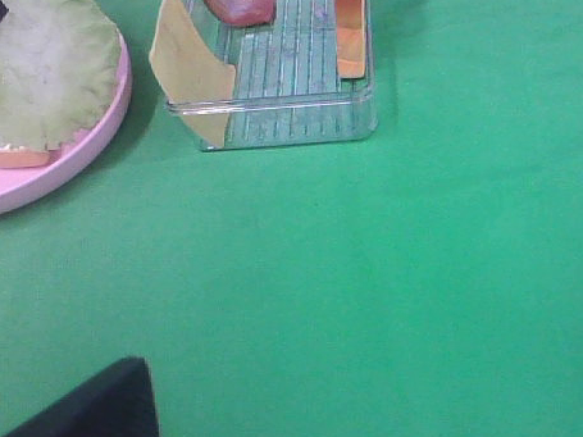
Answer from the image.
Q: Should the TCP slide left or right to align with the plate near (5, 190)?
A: Left.
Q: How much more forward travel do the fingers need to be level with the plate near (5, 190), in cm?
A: Approx. 27.8 centimetres.
